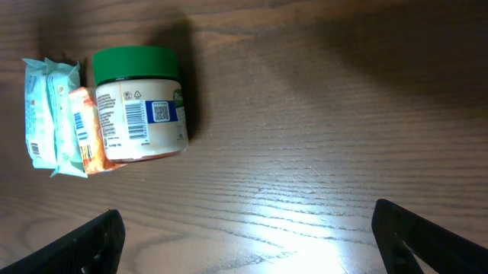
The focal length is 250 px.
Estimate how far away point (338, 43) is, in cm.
18.1
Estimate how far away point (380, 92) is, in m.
0.175
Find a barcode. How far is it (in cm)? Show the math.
Location: (134, 109)
Edges: (134, 103), (138, 139)
Apparent span = √((138 - 134)² + (139 - 103)²) = 36 px
True span ≈ 2.6 cm
Distance = focal length × true span / apparent span = 250 × 2.6 / 36 = 18.1 cm
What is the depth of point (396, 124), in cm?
17.3
